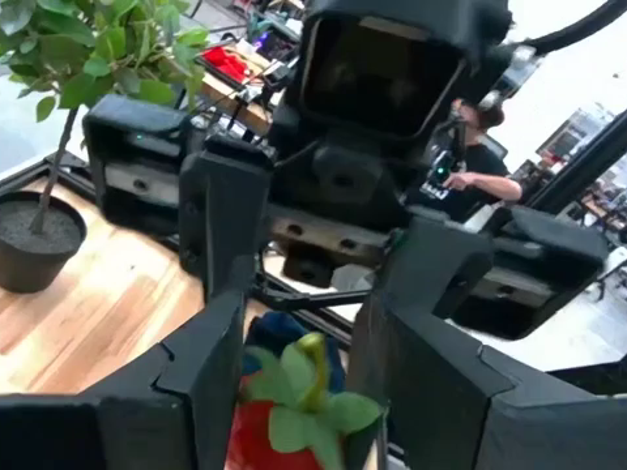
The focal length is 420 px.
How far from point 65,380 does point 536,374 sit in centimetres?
55.8

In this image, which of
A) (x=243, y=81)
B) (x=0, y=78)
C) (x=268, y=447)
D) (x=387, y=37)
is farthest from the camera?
(x=0, y=78)

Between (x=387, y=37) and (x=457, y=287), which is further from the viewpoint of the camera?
(x=457, y=287)

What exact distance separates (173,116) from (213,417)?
0.105 m

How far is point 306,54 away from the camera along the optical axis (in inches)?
4.99

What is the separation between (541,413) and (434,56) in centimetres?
10.0

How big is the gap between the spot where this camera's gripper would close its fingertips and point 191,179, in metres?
0.058

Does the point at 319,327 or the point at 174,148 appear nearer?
the point at 174,148

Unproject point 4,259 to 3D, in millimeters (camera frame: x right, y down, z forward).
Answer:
(-378, 29, 481)

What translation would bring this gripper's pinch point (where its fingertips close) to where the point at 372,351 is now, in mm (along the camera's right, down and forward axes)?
(14, 9, -5)

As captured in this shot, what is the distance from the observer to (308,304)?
800 millimetres

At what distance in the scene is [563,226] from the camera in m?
0.150

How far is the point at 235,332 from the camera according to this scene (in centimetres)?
8.6

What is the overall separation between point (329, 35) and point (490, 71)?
50mm

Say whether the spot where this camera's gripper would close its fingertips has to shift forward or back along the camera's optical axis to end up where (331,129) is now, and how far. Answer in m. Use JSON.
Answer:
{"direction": "forward", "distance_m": 0.040}

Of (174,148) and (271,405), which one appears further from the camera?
(174,148)

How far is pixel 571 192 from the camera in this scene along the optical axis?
644 millimetres

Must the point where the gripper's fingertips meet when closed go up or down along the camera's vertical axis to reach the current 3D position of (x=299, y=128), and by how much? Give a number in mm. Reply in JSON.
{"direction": "up", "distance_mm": 57}

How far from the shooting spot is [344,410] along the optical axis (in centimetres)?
10.5

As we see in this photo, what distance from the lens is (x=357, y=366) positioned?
12.9cm

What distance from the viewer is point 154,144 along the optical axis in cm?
14.0

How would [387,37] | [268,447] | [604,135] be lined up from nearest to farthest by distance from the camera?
[268,447] < [387,37] < [604,135]

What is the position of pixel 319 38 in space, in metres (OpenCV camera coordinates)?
(0.001, -0.056, 0.122)

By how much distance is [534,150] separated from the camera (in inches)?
181.56

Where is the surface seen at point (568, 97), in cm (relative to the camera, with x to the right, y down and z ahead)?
(249.3, -135.5, 437.7)

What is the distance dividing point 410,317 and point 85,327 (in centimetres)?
58.3

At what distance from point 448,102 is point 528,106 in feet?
16.273
